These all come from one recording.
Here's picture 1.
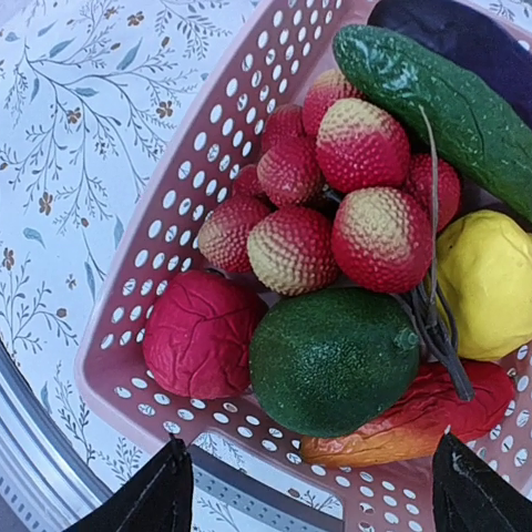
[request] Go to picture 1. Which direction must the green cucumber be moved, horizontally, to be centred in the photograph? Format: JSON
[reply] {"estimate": "left"}
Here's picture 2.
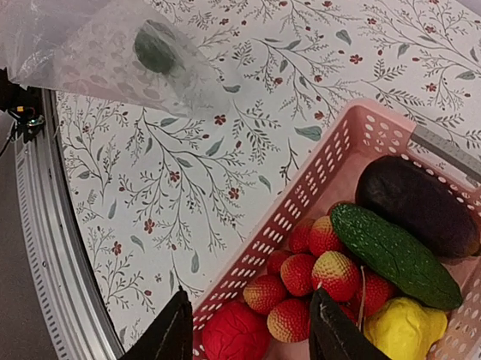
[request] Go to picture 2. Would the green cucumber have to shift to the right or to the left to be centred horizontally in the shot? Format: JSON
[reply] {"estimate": "left"}
